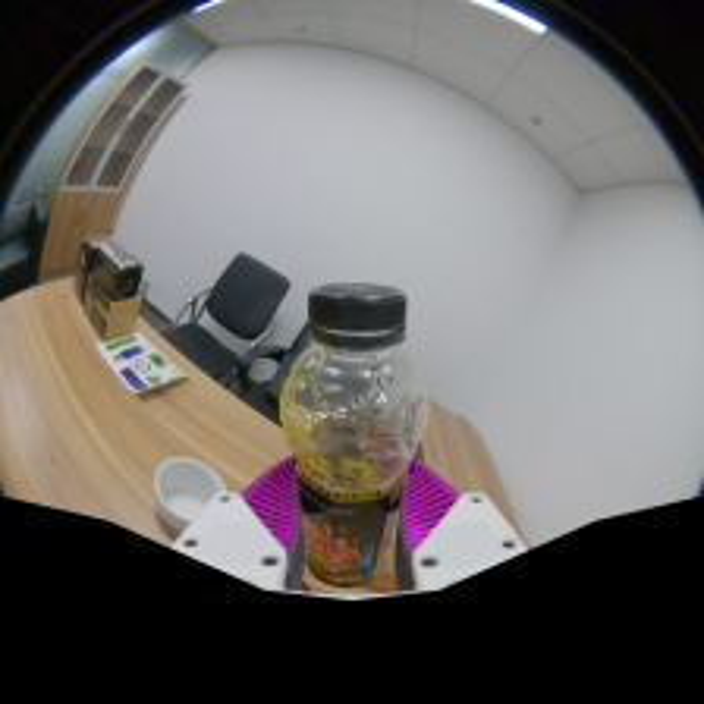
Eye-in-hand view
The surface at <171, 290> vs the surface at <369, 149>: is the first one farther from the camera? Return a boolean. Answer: true
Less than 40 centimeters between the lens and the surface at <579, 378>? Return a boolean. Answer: false
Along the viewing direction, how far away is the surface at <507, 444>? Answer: about 111 centimeters
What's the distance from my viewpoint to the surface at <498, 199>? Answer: about 135 centimeters
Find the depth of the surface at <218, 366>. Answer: about 117 centimeters
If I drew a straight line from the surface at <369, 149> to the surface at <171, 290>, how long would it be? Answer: about 168 centimeters
